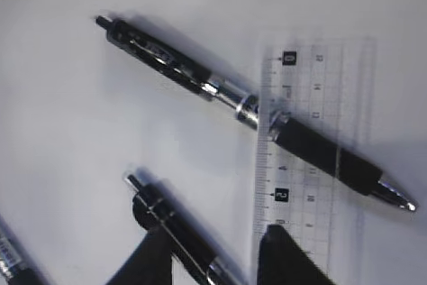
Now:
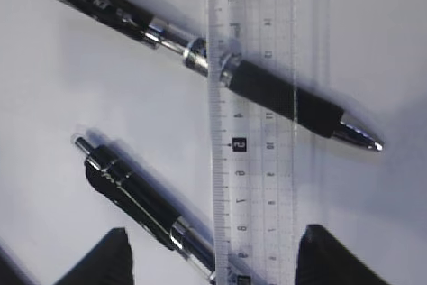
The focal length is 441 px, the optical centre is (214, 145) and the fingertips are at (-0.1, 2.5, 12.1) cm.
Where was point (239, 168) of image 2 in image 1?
[280, 217]
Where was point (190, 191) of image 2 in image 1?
[228, 235]
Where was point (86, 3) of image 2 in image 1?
[153, 58]
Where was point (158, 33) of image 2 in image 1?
[215, 88]
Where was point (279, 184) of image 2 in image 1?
[317, 235]
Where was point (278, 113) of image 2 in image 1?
[321, 169]
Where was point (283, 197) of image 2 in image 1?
[319, 248]
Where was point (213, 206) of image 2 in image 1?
[251, 251]
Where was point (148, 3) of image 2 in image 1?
[207, 60]
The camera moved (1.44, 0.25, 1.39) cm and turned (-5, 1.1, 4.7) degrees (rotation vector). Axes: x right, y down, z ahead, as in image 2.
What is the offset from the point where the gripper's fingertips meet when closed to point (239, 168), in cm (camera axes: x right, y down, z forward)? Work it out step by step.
In image 1: (280, 217)
Lens distortion: small
Corrected for the turn = (280, 217) rotated by (5, -1.1, -4.7) degrees = (275, 173)
Parallax in x = 275 - 239 = 36 px
Pixels from centre = 275 - 214 = 61 px
Depth = (focal length * move right - pixels from centre * move ahead) / parallax = (441 * 1.44 - 61 * 1.39) / 36 = (635.04 - 84.79) / 36 = 550.25 / 36 = 15.3 cm
Right of the camera = (x - centre x) * depth / focal length = (239 - 214) * 15.3 / 441 = 0.9 cm
Down from the camera = (y - centre y) * depth / focal length = (168 - 145) * 15.3 / 441 = 0.8 cm
Offset = (right, down, depth) - fingertips = (0.9, 0.8, 15.3) - (-0.1, 2.5, 12.1) = (1.0, -1.7, 3.2) cm
Between the fingers? no
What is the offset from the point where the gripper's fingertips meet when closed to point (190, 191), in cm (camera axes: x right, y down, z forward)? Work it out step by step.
In image 1: (228, 235)
Lens distortion: small
Corrected for the turn = (228, 235) rotated by (5, -1.1, -4.7) degrees = (225, 194)
Parallax in x = 225 - 190 = 35 px
Pixels from centre = 225 - 214 = 11 px
Depth = (focal length * move right - pixels from centre * move ahead) / parallax = (441 * 1.44 - 11 * 1.39) / 35 = (635.04 - 15.29) / 35 = 619.75 / 35 = 17.7 cm
Right of the camera = (x - centre x) * depth / focal length = (190 - 214) * 17.7 / 441 = -1.0 cm
Down from the camera = (y - centre y) * depth / focal length = (191 - 145) * 17.7 / 441 = 1.8 cm
Offset = (right, down, depth) - fingertips = (-1.0, 1.8, 17.7) - (-0.1, 2.5, 12.1) = (-0.9, -0.7, 5.6) cm
Between the fingers? no
